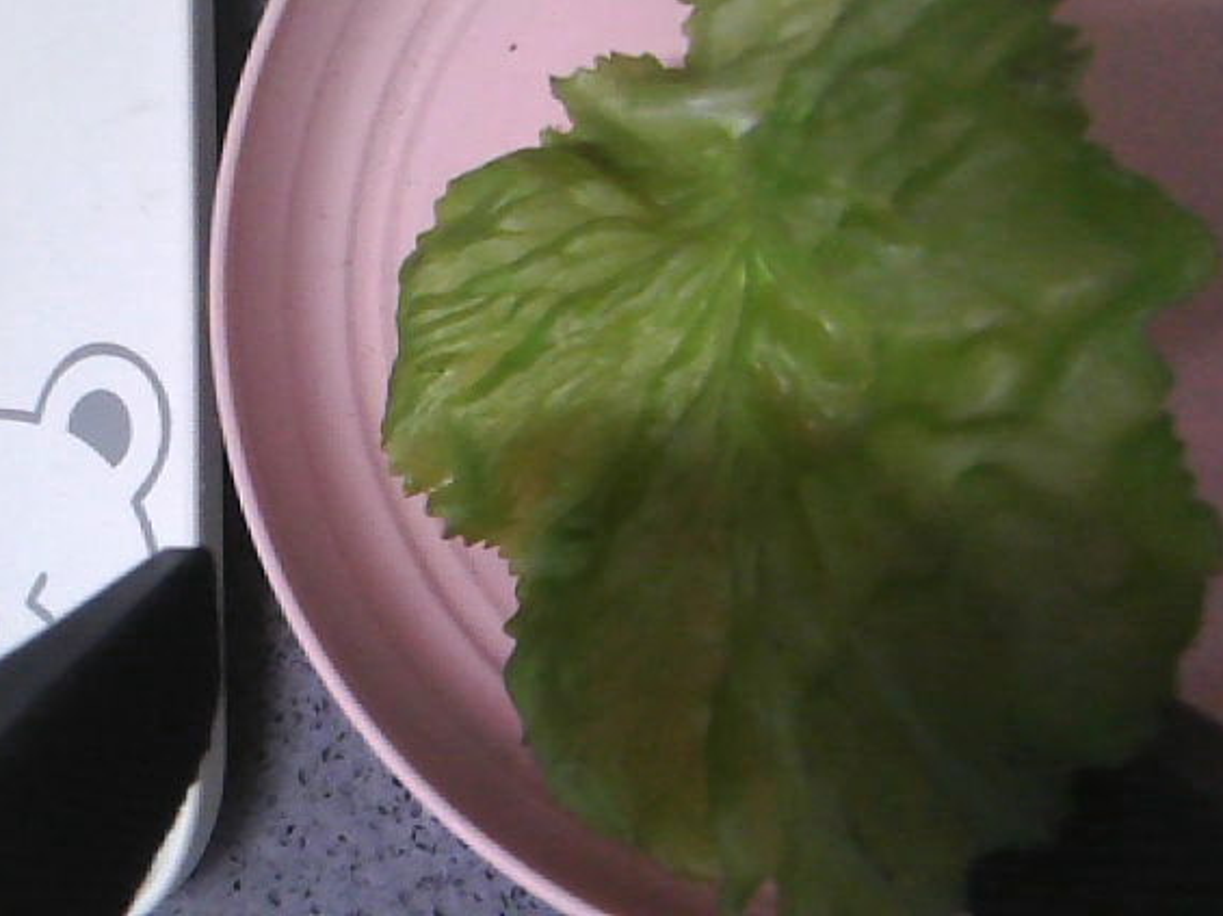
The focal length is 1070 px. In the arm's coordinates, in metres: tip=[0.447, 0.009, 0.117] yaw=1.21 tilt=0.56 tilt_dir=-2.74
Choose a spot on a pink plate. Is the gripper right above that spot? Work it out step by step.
Pink plate: pixel (431, 1)
Going straight down, the gripper lands at: (571, 631)
Error right in the picture ≈ -0.049 m
Error up in the picture ≈ 0.095 m
Picture right, in the arm's axes = (cos(yaw), sin(yaw)) = (cos(1.21), sin(1.21)) = (0.353, 0.936)
Picture up, in the arm's axes = (-sin(yaw), cos(yaw)) = (-0.936, 0.353)
Move = error right · picture right + error up · picture up = -0.049 · (0.353, 0.936) + 0.095 · (-0.936, 0.353) = (-0.106, -0.012) m
Target = tip + move = (0.447, 0.009) + (-0.106, -0.012) = (0.341, -0.003) m
Distance to move = √((-0.106)² + (-0.012)²) = 0.107 m
Lined up (within 0.02 m)? 0.107 ≥ 0.02, so no
